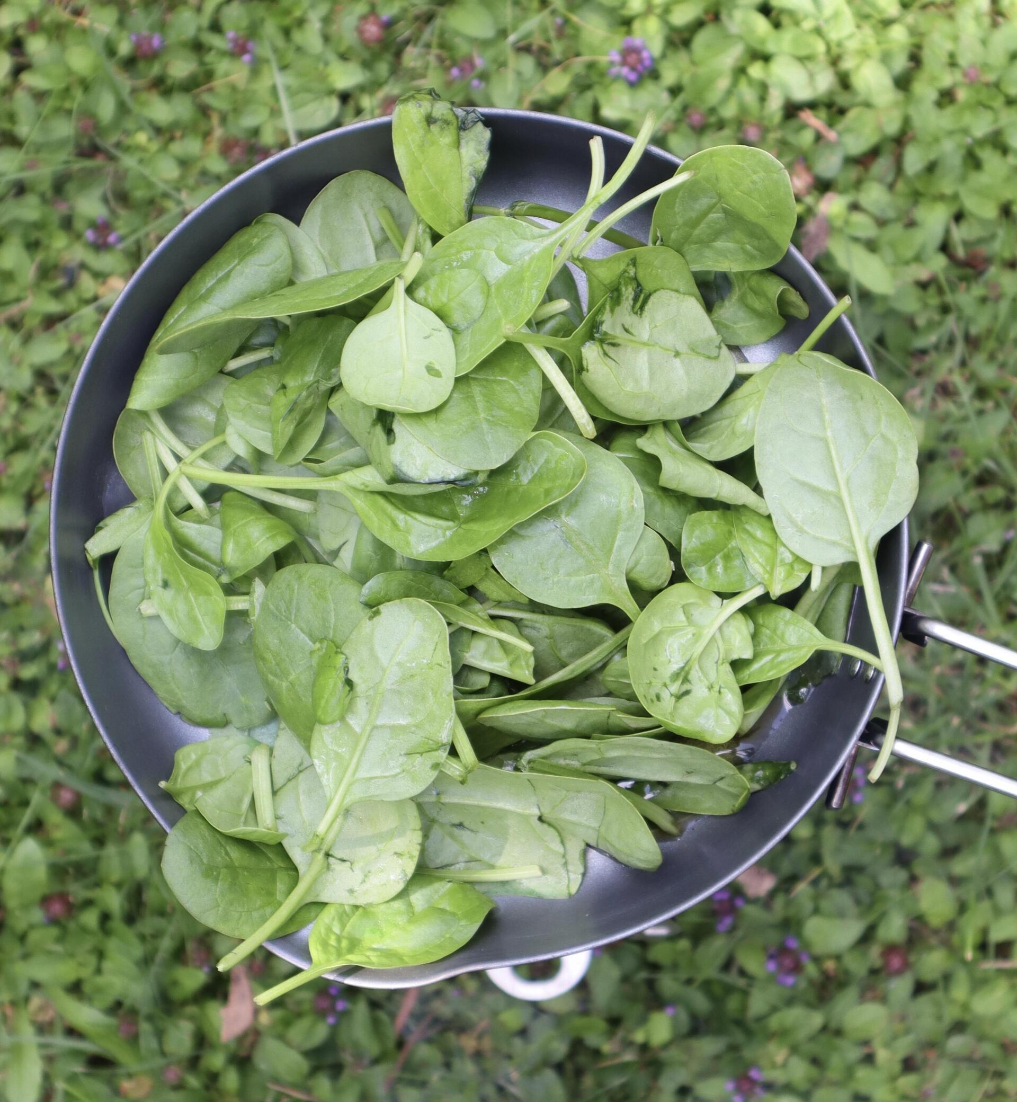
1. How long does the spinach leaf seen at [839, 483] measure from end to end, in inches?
3.8 in
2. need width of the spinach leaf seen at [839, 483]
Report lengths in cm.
3.6 cm
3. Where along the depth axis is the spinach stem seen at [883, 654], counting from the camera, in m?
0.334 m
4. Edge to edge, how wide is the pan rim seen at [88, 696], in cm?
20.9 cm
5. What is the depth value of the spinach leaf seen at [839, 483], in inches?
13.4 in
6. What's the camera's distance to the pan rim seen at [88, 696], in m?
0.358 m
